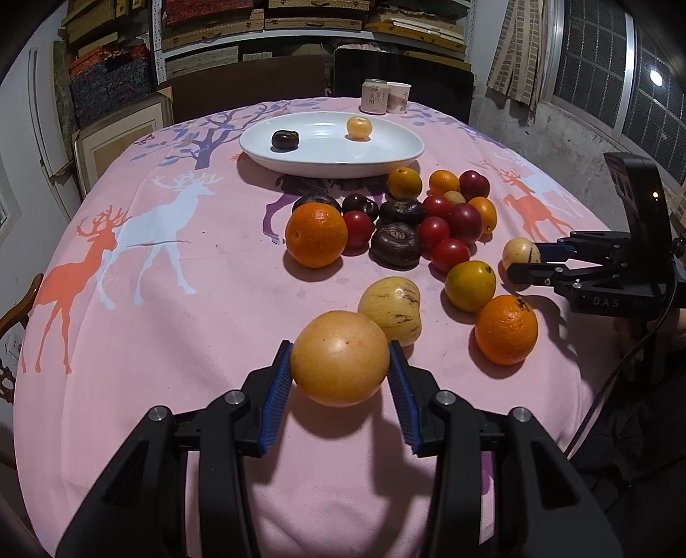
Input: Suppose the dark chestnut-like fruit @ (284, 140) and the paper cup were aligned directly in front of the lens, one behind the other. Which would hide the other, the paper cup or the dark chestnut-like fruit @ (284, 140)?
A: the paper cup B: the dark chestnut-like fruit
Output: B: the dark chestnut-like fruit
Input: Switching this landscape shot to portrait by rotating it 90 degrees to the right, is the paper cup below or above the dark chestnut-like fruit @ (284, 140)?
A: above B: below
Output: B: below
Input: To push the paper cup away from the dark chestnut-like fruit @ (284, 140), should I put my hand on the right or left side of the paper cup, as seen from the camera?
A: left B: right
Output: A: left
Input: A helper must lay a rope straight from the camera to one object. Which requires the shortest rope, the paper cup or the small yellow fruit @ (359, 127)?
A: the small yellow fruit B: the paper cup
Output: A: the small yellow fruit
Input: Applying a synthetic depth-of-field filter focused right near the lens, which would lose less detail, the dark chestnut-like fruit @ (284, 140) or the pale orange round fruit @ (340, 359)?
A: the pale orange round fruit B: the dark chestnut-like fruit
Output: A: the pale orange round fruit
